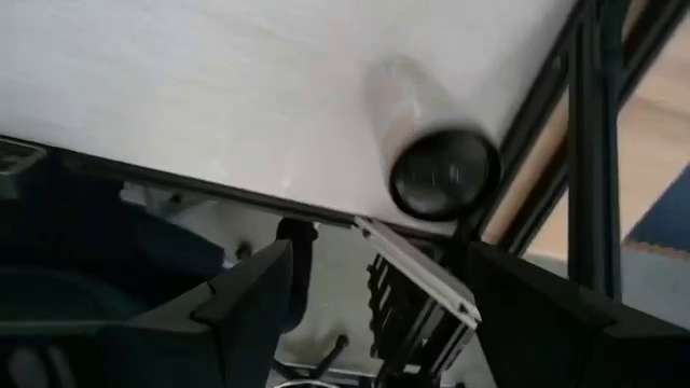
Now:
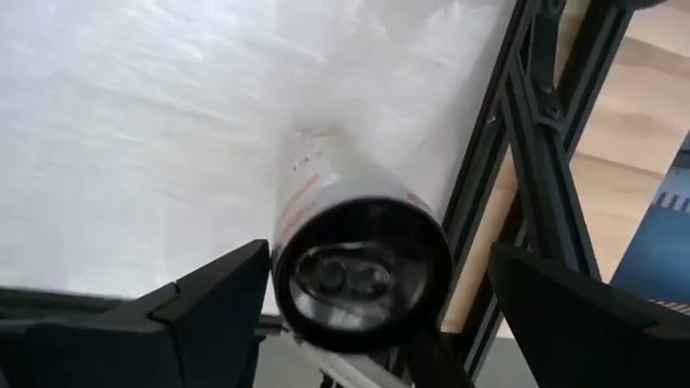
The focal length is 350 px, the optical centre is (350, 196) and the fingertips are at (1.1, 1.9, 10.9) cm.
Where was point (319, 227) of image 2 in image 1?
[418, 145]
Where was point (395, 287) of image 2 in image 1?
[460, 186]
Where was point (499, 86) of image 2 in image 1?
[570, 31]
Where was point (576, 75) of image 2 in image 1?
[647, 27]
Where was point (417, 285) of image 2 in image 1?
[476, 185]
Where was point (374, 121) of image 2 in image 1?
[447, 58]
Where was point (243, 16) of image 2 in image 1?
out of view
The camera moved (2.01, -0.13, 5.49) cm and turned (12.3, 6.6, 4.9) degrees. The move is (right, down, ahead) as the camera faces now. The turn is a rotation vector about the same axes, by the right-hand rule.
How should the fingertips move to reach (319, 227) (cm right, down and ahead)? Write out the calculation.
Match in image 1: (418, 145)
Lens distortion: small
With the camera's turn undone = (418, 145) rotated by (-12.3, -6.6, -4.9) degrees = (375, 217)
Parallax in x = 375 - 319 = 56 px
Pixels from centre = 375 - 350 = 25 px
Depth = (focal length * move right - pixels from centre * move ahead) / parallax = (350 * 2.01 - 25 * 5.49) / 56 = (703.5 - 137.25) / 56 = 566.25 / 56 = 10.1 cm
Right of the camera = (x - centre x) * depth / focal length = (319 - 350) * 10.1 / 350 = -0.9 cm
Down from the camera = (y - centre y) * depth / focal length = (227 - 196) * 10.1 / 350 = 0.9 cm
From the fingertips = (right, down, depth) - fingertips = (-0.9, 0.9, 10.1) - (1.1, 1.9, 10.9) = (-2.0, -1.0, -0.8) cm
Would closing now pinch that exact spot? maybe
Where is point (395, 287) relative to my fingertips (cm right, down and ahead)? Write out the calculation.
Match in image 1: (460, 186)
Lens distortion: small
With the camera's turn undone = (460, 186) rotated by (-12.3, -6.6, -4.9) degrees = (420, 253)
Parallax in y = 253 - 287 = -34 px
Pixels from centre = 253 - 196 = 57 px
Depth = (focal length * move down - pixels from centre * move ahead) / parallax = (350 * (-0.13) - 57 * 5.49) / (-34) = (-45.5 - 312.93) / (-34) = -358.43 / (-34) = 10.5 cm
Right of the camera = (x - centre x) * depth / focal length = (395 - 350) * 10.5 / 350 = 1.4 cm
Down from the camera = (y - centre y) * depth / focal length = (287 - 196) * 10.5 / 350 = 2.7 cm
From the fingertips = (right, down, depth) - fingertips = (1.4, 2.7, 10.5) - (1.1, 1.9, 10.9) = (0.3, 0.8, -0.4) cm
Would closing now pinch that exact spot? yes
